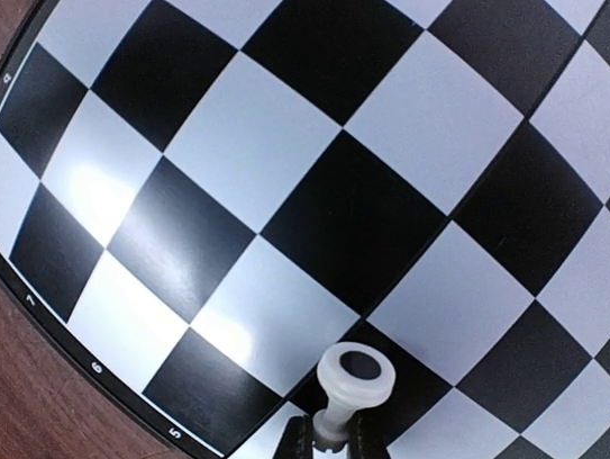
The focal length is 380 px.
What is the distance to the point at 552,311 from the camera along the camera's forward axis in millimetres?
85

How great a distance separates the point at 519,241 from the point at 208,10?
9.7cm

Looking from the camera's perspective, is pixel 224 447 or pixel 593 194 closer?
pixel 593 194

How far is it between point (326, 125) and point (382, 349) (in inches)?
2.21

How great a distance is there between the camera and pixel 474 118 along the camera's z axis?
81 mm

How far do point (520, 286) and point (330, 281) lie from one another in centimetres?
4.9

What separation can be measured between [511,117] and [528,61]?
16 mm

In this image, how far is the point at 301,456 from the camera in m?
0.071

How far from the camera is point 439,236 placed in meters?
0.086

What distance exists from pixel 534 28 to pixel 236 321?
10.8 centimetres

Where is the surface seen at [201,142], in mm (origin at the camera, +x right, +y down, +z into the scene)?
(-25, -21, 89)

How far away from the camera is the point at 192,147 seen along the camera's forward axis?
8.9 cm

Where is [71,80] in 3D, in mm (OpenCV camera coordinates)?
(-68, -43, 91)

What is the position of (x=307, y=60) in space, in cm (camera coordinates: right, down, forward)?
(0.0, -4.0, 8.3)

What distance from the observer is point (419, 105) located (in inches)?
3.23

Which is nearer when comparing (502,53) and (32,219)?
(502,53)

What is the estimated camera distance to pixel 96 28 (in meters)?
0.088

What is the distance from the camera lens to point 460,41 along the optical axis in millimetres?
79

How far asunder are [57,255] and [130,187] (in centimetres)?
3.5

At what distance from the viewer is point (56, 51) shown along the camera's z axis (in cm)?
9.0
